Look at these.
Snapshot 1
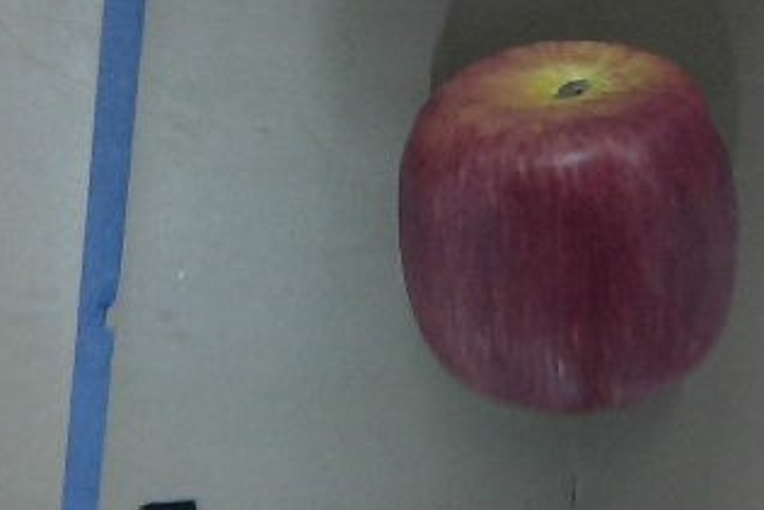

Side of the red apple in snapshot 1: right.
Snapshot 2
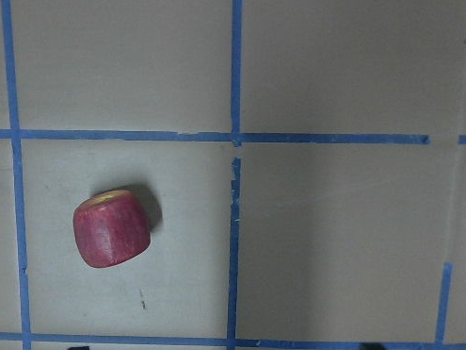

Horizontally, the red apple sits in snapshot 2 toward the left.
